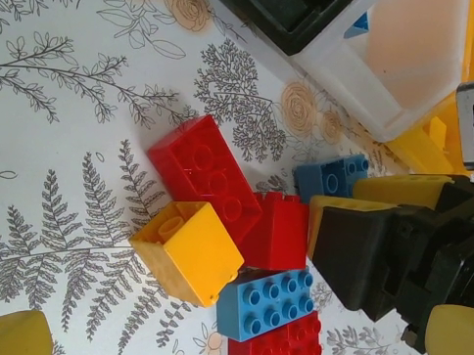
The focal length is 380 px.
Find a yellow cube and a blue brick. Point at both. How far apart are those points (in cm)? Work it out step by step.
Yellow cube: at (188, 249), depth ≈ 16.6 cm
Blue brick: at (266, 303), depth ≈ 21.8 cm
Gap in the image plane ≈ 5.6 cm
Depth gap = 21.8 − 16.6 = 5.2 cm
Distance = √(gap in the image plane² + depth gap²) = √(5.6² + 5.2²) = 7.6 cm
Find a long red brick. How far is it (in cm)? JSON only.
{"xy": [208, 176], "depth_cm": 18.7}
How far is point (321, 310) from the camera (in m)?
0.29
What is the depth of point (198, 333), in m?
0.21
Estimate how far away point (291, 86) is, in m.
0.27
